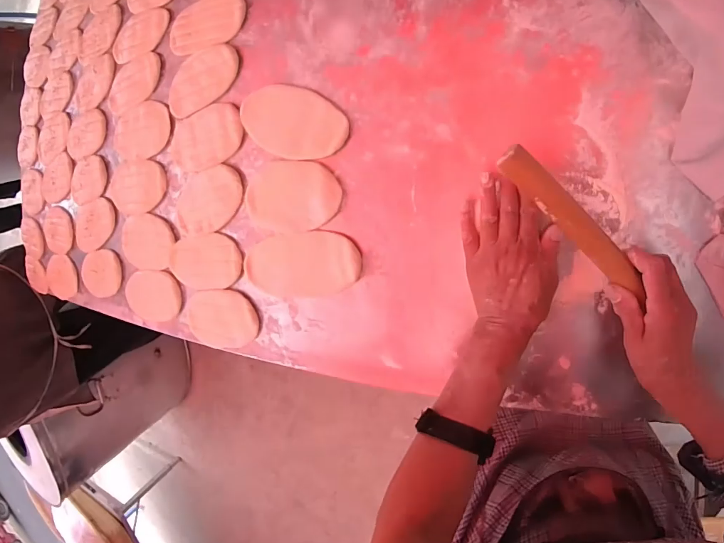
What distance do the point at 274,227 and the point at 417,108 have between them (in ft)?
0.715

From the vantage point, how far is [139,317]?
67.7 cm

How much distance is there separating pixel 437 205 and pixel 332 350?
222 mm

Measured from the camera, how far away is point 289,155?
496 mm

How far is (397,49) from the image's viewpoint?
42.8 centimetres

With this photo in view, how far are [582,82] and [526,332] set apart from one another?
0.255 meters

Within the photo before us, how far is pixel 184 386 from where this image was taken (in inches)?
76.30

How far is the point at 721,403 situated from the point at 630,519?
0.578 feet

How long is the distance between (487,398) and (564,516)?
188mm

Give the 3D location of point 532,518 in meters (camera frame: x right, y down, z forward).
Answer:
(0.174, 0.275, 0.398)

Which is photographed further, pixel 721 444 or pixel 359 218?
pixel 359 218

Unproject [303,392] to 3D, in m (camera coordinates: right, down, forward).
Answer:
(-0.244, 0.466, 1.669)

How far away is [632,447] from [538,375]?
229 mm

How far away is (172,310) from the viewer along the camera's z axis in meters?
0.634

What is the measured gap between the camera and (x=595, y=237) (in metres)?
0.318

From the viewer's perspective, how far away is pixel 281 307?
1.806 ft

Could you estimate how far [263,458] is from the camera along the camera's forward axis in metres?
1.980

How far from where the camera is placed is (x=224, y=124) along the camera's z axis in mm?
526

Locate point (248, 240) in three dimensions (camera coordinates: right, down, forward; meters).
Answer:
(-0.147, -0.039, 0.548)
